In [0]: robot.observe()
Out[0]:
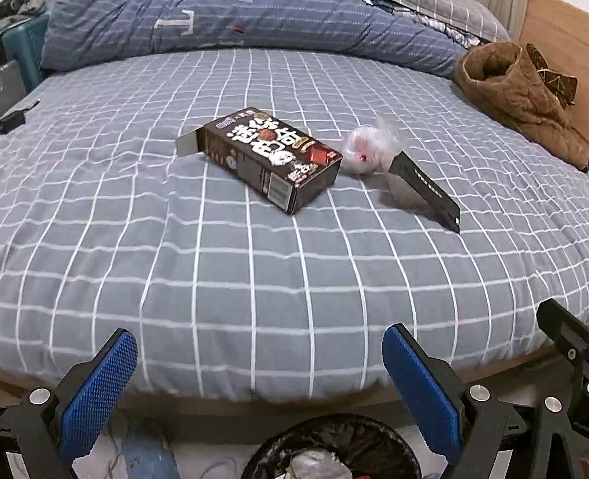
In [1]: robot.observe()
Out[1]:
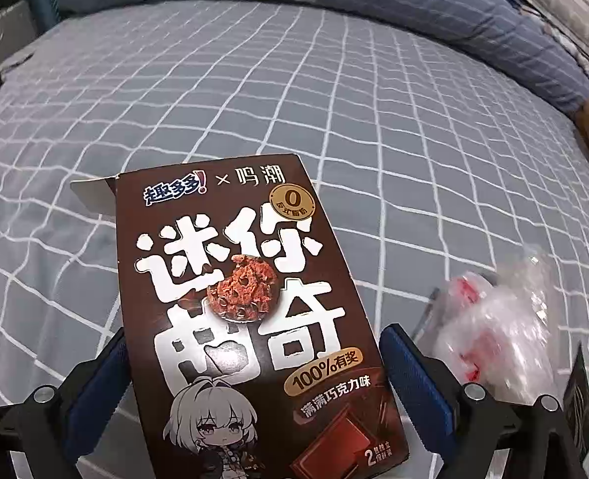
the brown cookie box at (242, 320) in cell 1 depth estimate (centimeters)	9.3
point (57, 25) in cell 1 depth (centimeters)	50.1
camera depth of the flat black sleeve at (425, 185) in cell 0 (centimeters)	35.3
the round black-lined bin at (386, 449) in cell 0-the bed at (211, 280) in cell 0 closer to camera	bed
